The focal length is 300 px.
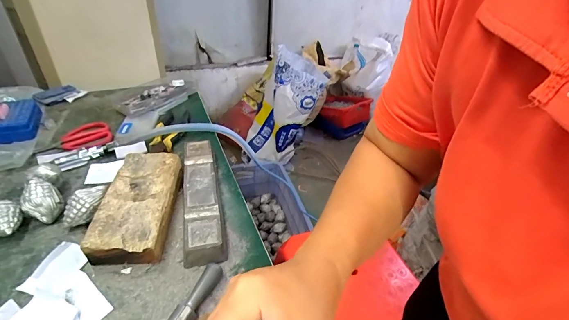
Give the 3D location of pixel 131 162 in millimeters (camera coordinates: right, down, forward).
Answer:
(-249, 4, 481)

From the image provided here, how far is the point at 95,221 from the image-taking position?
0.384 metres

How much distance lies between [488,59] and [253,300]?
205 mm

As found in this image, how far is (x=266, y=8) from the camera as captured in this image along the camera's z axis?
1.501 m

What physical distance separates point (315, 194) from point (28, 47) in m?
1.316

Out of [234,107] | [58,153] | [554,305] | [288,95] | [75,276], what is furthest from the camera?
[234,107]

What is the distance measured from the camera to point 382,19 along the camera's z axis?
70.65 inches

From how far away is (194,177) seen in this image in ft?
1.568

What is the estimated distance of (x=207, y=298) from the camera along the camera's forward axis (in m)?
0.351

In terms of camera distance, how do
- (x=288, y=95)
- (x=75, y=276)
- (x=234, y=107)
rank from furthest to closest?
(x=234, y=107), (x=288, y=95), (x=75, y=276)

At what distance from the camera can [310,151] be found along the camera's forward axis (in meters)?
1.721

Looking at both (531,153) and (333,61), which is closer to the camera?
(531,153)

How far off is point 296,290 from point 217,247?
0.670 ft

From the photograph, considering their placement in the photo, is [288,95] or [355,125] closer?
[288,95]

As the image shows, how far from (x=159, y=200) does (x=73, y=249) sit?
12.5cm

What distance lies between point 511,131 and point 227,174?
1.402 ft

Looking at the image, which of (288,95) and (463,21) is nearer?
(463,21)

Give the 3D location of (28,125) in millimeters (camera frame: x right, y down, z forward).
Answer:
(-491, -66, 566)

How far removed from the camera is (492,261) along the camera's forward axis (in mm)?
199

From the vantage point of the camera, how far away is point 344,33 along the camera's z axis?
1736 millimetres

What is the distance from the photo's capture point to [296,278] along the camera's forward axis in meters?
0.207

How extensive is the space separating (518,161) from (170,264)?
0.381 meters

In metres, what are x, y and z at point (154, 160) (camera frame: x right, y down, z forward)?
(-0.209, 0.001, 0.476)
